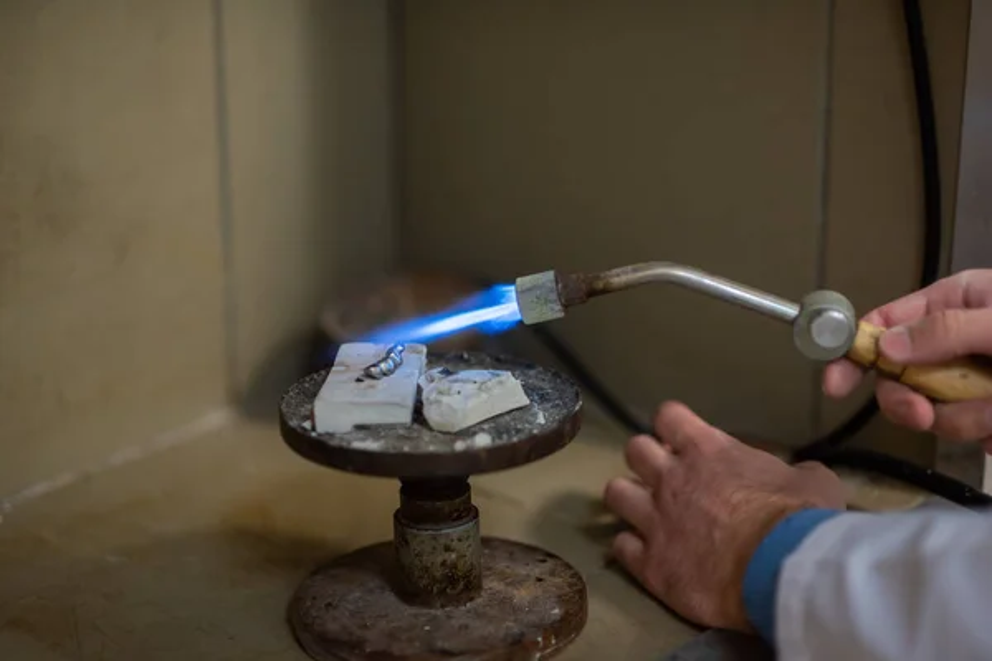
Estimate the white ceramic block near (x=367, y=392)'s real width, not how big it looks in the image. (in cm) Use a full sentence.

The real-world width of the white ceramic block near (x=367, y=392) is close to 8 centimetres.

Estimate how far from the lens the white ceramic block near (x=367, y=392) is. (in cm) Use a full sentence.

The white ceramic block near (x=367, y=392) has a depth from the camera of 110 centimetres.

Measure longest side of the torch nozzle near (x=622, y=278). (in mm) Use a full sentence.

Lengthwise, the torch nozzle near (x=622, y=278) comes in at around 180 millimetres.

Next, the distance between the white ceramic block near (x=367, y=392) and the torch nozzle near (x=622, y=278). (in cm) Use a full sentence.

Measured point to point, the white ceramic block near (x=367, y=392) and the torch nozzle near (x=622, y=278) are 19 centimetres apart.

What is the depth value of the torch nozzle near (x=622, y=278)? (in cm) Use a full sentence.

The torch nozzle near (x=622, y=278) is at a depth of 117 centimetres.

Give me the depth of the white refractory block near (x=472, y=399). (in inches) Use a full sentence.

From where the picture was taken, the white refractory block near (x=472, y=399) is about 43 inches away.

